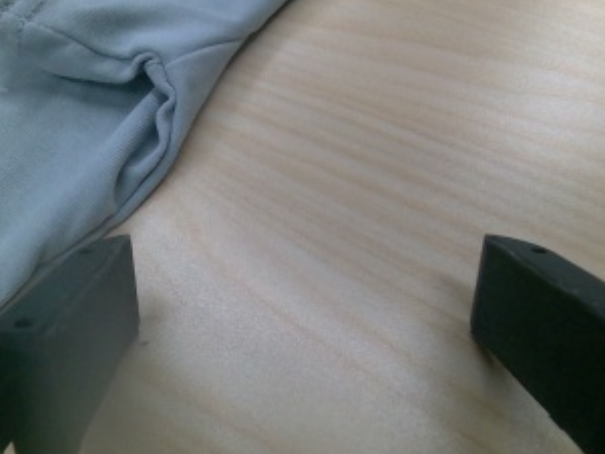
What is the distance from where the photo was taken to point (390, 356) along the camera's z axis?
0.10 meters

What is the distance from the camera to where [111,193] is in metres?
0.11

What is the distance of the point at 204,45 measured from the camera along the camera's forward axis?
0.413 feet

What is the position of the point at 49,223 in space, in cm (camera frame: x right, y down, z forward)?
(-6.0, -0.1, 9.9)

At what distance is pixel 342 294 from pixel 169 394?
0.150 ft

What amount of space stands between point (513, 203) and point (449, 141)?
2.6 centimetres

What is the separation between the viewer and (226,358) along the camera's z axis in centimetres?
9.7

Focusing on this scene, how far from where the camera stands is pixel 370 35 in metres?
0.16

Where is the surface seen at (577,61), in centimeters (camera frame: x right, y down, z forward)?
(9.2, -5.6, 15.5)

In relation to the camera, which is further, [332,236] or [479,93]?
[479,93]

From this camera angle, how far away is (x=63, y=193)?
0.10 meters

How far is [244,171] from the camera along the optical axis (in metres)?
0.12

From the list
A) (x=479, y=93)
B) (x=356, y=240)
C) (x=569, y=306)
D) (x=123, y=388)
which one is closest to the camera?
(x=569, y=306)

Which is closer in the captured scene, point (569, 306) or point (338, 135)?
point (569, 306)

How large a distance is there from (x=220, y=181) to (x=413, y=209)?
0.05 meters

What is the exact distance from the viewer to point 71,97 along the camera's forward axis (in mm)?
124

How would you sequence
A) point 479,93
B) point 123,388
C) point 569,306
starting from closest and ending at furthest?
point 569,306 → point 123,388 → point 479,93

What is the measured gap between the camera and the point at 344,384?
96mm

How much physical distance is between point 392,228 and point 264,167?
0.04m

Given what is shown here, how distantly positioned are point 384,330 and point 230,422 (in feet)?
0.13

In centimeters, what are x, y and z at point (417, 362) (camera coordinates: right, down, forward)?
(2.6, 3.1, 10.0)

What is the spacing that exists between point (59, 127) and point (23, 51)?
0.02 meters

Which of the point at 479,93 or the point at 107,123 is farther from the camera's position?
the point at 479,93
